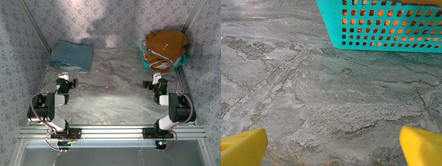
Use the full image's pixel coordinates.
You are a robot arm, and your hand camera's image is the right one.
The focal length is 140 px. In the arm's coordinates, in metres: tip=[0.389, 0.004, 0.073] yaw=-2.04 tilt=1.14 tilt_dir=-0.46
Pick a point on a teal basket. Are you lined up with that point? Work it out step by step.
Teal basket: pixel (376, 31)
Going straight down, the gripper lands at: (335, 153)
Error right in the picture ≈ 0.060 m
Error up in the picture ≈ 0.134 m
Picture right, in the arm's axes = (cos(yaw), sin(yaw)) = (cos(-2.04), sin(-2.04)) = (-0.452, -0.892)
Picture up, in the arm's axes = (-sin(yaw), cos(yaw)) = (0.892, -0.452)
Move = error right · picture right + error up · picture up = 0.060 · (-0.452, -0.892) + 0.134 · (0.892, -0.452) = (0.092, -0.114) m
Target = tip + move = (0.389, 0.004) + (0.092, -0.114) = (0.481, -0.110) m
Length of the move = √(0.092² + (-0.114)²) = 0.146 m
Lined up (within 0.02 m)? 0.146 ≥ 0.02, so no
